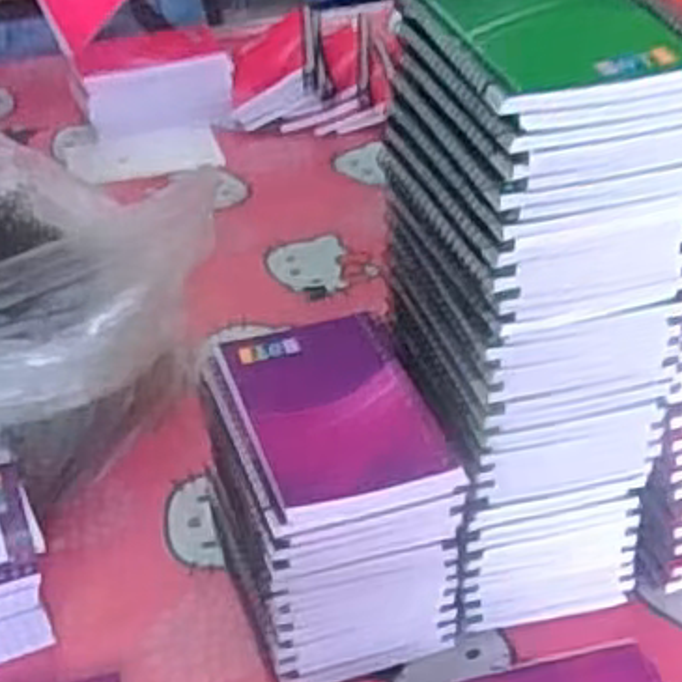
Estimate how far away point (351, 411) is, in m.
0.56
